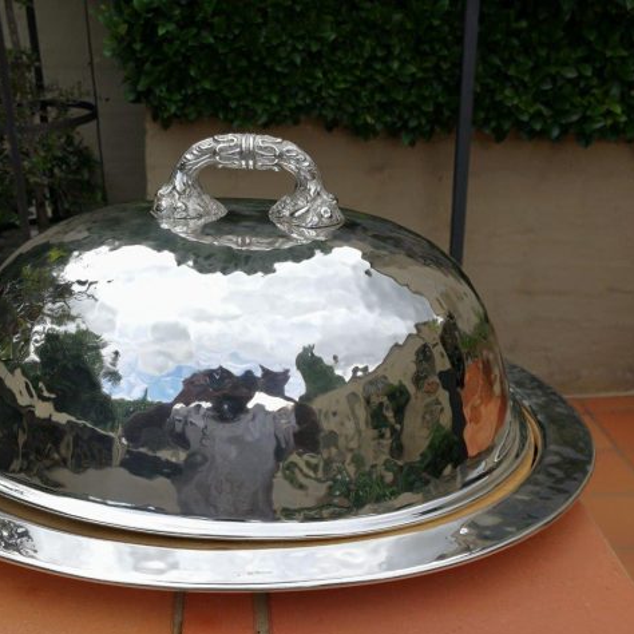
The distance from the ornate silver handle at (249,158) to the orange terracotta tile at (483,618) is 40.1 cm.
